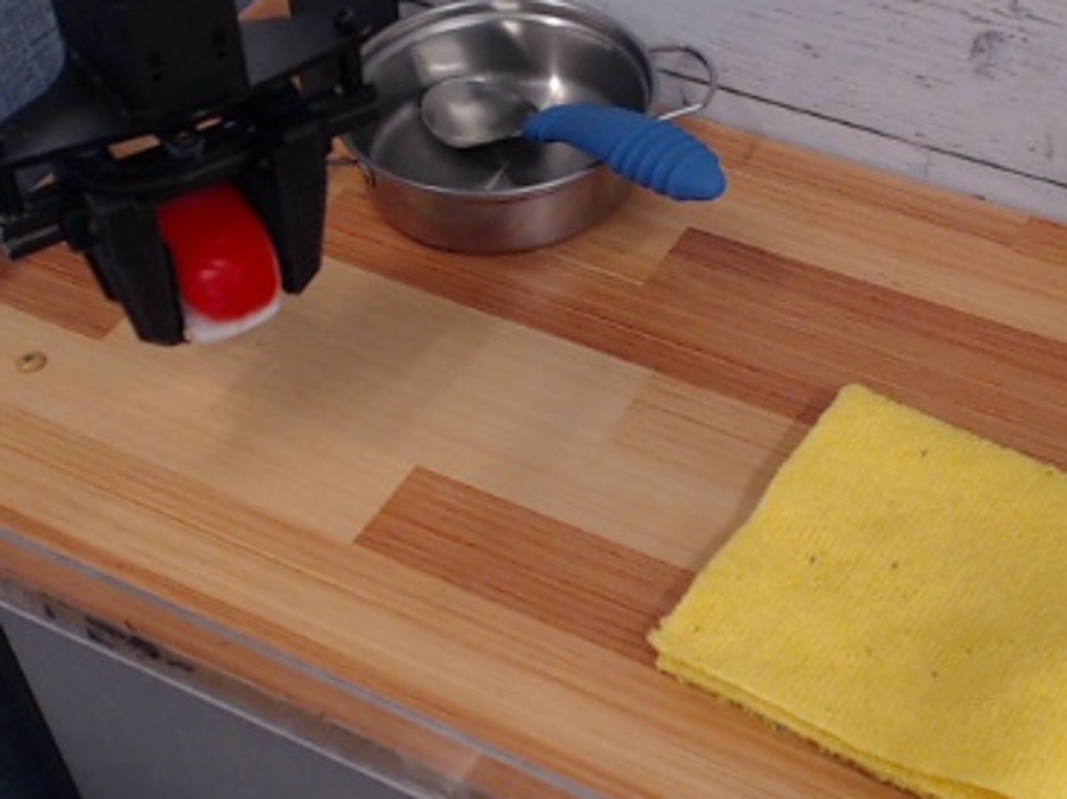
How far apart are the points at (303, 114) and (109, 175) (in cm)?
5.0
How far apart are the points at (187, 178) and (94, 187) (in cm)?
2.6
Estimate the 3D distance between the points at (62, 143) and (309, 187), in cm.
6.6
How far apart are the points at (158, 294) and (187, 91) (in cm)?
5.5
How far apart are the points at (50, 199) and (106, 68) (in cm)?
3.4
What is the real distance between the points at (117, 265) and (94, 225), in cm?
1.3
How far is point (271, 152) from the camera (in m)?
0.44
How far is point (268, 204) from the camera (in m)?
0.46
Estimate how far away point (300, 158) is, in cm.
44.1
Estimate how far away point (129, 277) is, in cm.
42.9
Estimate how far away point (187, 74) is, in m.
0.41
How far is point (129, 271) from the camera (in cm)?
42.8
